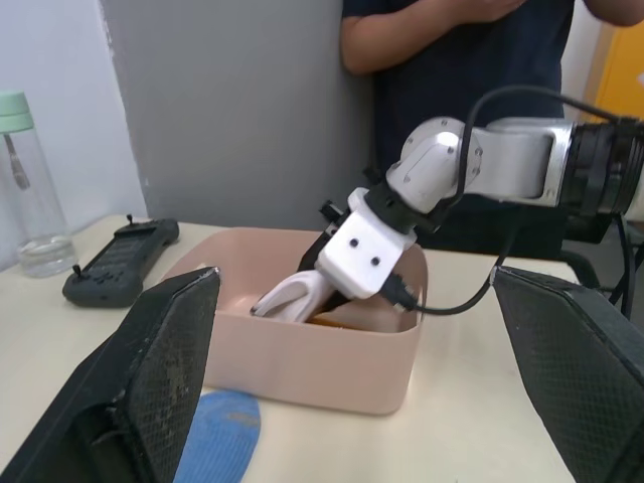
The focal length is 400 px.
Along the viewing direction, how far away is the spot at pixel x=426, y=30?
61.6cm
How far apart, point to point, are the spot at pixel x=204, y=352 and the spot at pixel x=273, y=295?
25.4cm
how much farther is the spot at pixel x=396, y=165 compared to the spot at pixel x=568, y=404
22.6cm
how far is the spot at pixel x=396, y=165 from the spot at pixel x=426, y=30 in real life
43.1cm
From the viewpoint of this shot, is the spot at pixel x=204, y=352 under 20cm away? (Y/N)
Y
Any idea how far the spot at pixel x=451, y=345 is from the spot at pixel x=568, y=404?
35.3cm
